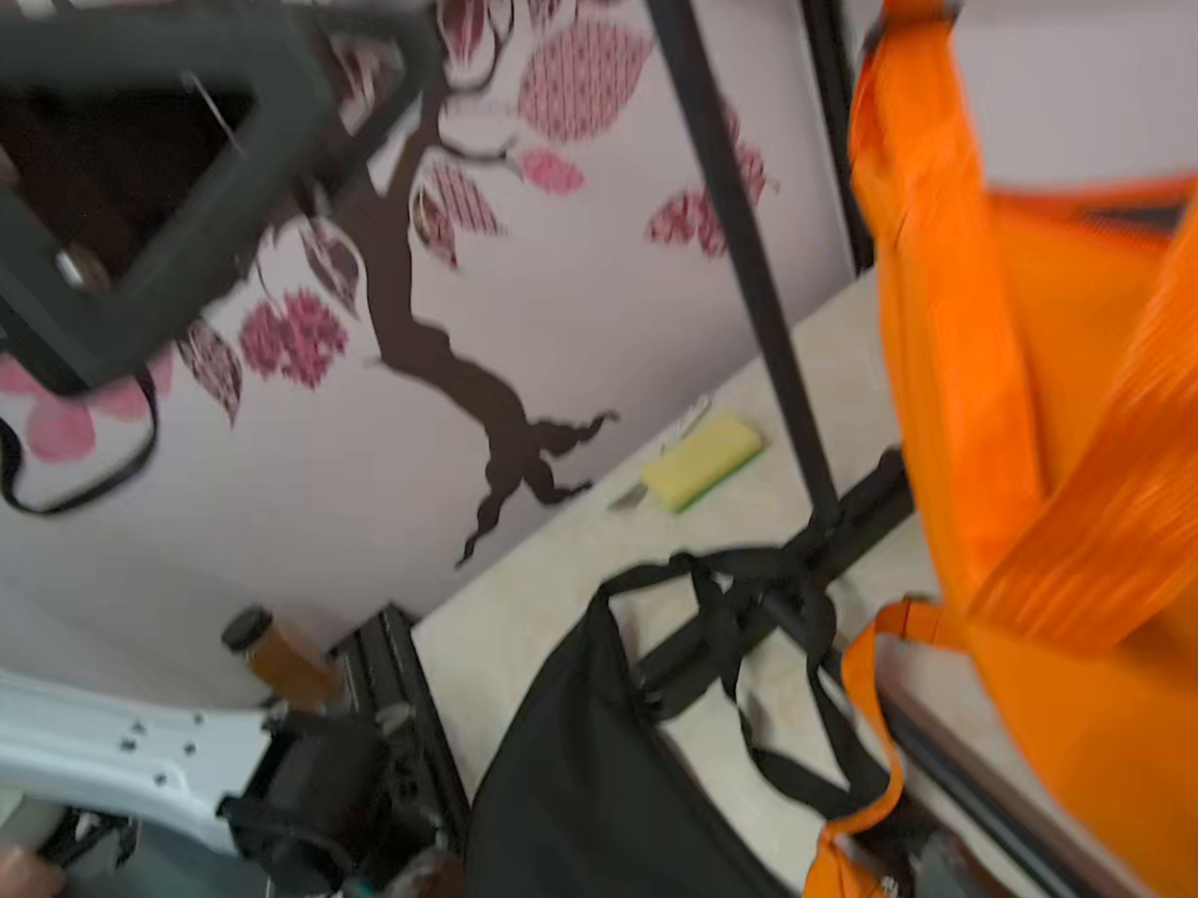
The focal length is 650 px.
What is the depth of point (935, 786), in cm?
37.5
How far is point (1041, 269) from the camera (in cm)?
20.9
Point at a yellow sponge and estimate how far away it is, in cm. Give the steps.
Pixel: (721, 446)
Endpoints: (653, 495), (748, 424)
Apparent span = sqrt((748 - 653)^2 + (495 - 424)^2) = 119 px
Actual span: about 11.9 cm
Depth = focal length * actual span / apparent span = 650 * 11.9 / 119 = 65.0 cm
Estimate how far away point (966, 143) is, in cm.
21.8
